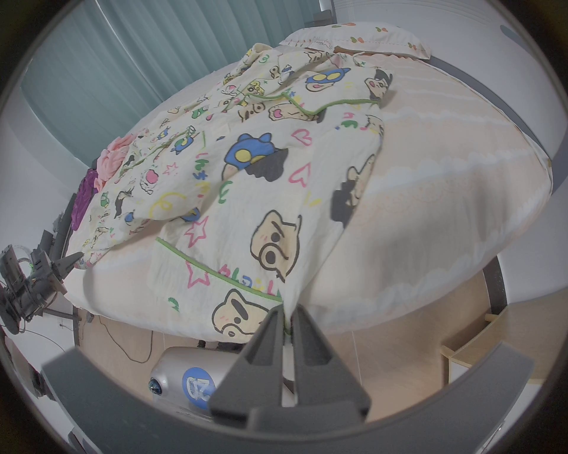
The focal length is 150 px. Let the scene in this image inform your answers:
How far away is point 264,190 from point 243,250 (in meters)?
0.045

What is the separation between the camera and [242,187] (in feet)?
0.362

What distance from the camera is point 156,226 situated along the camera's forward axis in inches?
4.79

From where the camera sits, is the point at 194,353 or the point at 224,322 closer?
the point at 224,322

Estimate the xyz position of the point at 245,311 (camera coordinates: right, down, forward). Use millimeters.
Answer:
(-23, 50, 83)

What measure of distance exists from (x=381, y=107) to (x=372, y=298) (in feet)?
0.615

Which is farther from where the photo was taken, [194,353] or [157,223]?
[194,353]

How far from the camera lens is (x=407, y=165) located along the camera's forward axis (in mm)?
91

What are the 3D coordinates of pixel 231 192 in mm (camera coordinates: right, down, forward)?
(-39, -26, 111)

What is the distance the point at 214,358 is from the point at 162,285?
260 millimetres

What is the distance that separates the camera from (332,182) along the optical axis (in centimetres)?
8.5

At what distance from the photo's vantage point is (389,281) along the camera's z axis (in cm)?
7.4

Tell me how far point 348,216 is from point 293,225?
33 mm

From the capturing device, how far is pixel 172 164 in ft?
0.554

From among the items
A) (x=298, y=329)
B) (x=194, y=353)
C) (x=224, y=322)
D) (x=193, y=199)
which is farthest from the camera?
(x=194, y=353)

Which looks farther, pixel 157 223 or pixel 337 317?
pixel 157 223

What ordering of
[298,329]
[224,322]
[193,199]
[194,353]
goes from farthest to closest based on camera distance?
[194,353] → [193,199] → [224,322] → [298,329]

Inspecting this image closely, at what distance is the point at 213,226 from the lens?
0.337ft

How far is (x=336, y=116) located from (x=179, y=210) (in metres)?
0.146

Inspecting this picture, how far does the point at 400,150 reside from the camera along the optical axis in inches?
3.81

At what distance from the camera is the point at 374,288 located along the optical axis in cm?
7.5

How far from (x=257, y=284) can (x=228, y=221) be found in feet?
0.153

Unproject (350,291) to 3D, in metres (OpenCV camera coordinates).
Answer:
(0.038, 0.036, 0.078)
